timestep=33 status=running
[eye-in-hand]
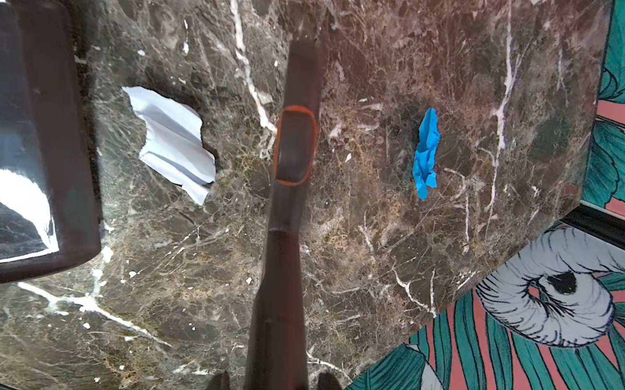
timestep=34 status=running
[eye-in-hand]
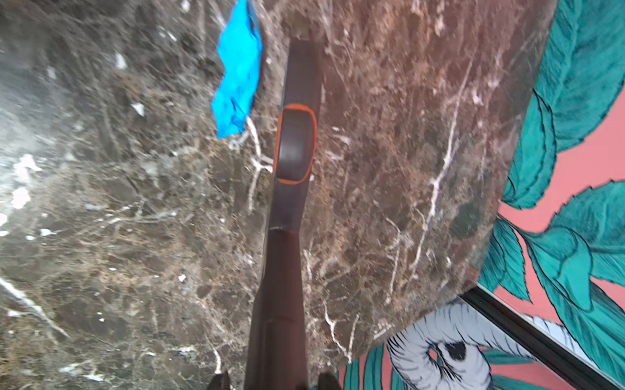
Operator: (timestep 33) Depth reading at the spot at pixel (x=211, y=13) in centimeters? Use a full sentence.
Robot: The camera's distance to the spot at pixel (x=211, y=13) comes out to 20.0 cm.
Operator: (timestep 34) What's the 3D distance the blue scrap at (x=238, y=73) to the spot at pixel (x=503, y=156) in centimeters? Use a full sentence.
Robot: Taking depth into account, the blue scrap at (x=238, y=73) and the spot at pixel (x=503, y=156) are 40.2 cm apart.
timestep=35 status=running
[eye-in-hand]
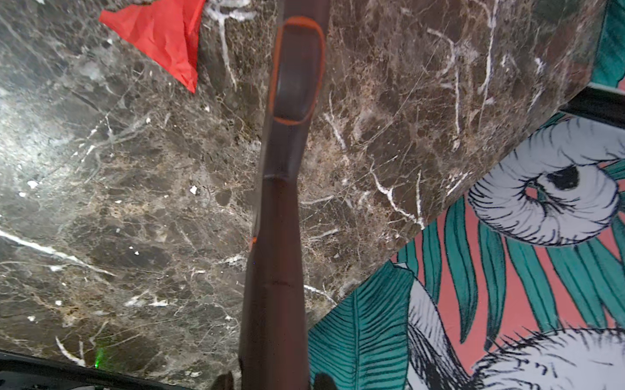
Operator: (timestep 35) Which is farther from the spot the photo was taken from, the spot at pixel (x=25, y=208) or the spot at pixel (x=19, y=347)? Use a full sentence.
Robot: Given the spot at pixel (x=25, y=208) and the spot at pixel (x=19, y=347), the farther one from the lens is the spot at pixel (x=19, y=347).
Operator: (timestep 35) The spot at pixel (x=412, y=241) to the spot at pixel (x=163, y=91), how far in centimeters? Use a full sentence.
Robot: The spot at pixel (x=412, y=241) and the spot at pixel (x=163, y=91) sit about 47.6 cm from each other.
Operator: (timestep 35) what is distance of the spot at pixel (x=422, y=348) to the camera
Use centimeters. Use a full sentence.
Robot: Along the camera's viewing axis, the spot at pixel (x=422, y=348) is 45.5 cm out.
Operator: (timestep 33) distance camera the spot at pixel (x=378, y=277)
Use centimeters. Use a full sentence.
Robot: The spot at pixel (x=378, y=277) has a depth from the camera of 40.2 cm.
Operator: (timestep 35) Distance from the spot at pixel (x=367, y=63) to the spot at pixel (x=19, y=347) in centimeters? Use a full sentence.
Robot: The direct distance between the spot at pixel (x=19, y=347) and the spot at pixel (x=367, y=63) works out to 40.9 cm.
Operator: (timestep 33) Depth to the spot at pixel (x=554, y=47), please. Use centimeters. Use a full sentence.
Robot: The distance from the camera to the spot at pixel (x=554, y=47) is 36.9 cm.
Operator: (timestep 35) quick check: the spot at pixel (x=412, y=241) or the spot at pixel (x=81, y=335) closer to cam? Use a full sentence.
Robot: Checking the spot at pixel (x=412, y=241) against the spot at pixel (x=81, y=335), the one with less depth is the spot at pixel (x=81, y=335).
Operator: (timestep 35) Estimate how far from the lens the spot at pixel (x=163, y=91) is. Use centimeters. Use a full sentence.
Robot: The camera sees the spot at pixel (x=163, y=91) at a depth of 20.5 cm.
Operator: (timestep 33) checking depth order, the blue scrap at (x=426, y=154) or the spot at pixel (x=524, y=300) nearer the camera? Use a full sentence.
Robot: Looking at the blue scrap at (x=426, y=154) and the spot at pixel (x=524, y=300), the camera sits closer to the blue scrap at (x=426, y=154).
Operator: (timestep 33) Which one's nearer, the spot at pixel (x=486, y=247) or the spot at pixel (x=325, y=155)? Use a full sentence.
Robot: Out of the spot at pixel (x=486, y=247) and the spot at pixel (x=325, y=155), closest to the camera is the spot at pixel (x=325, y=155).
